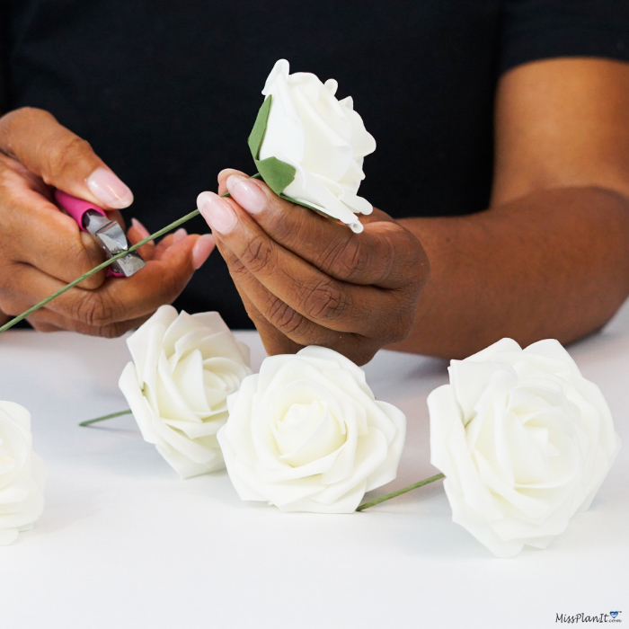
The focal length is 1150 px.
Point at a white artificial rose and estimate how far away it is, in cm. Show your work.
Position in the image: (519, 443)
Edges: (514, 554), (518, 344)
Apparent size = sqrt((518 - 514)^2 + (554 - 344)^2) = 210 px
Physical size: about 7.0 cm
Depth = focal length * physical size / apparent size = 1150 * 7.0 / 210 = 38.3 cm
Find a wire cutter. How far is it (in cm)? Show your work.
Position in the image: (101, 233)
Edges: (59, 190), (137, 271)
Apparent size = sqrt((137 - 59)^2 + (271 - 190)^2) = 112 px
Physical size: about 4.9 cm
Depth = focal length * physical size / apparent size = 1150 * 4.9 / 112 = 50.3 cm
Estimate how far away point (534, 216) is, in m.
0.691
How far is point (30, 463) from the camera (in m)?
0.405
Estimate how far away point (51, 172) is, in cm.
52.4
